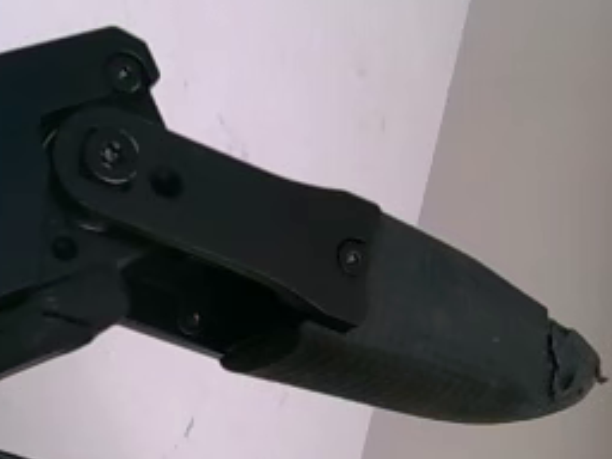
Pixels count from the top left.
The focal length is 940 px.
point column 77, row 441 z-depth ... 30.3 cm.
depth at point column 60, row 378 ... 29.4 cm.
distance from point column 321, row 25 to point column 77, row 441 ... 23.8 cm.
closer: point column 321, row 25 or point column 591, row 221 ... Point column 321, row 25.
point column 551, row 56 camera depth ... 65.8 cm.
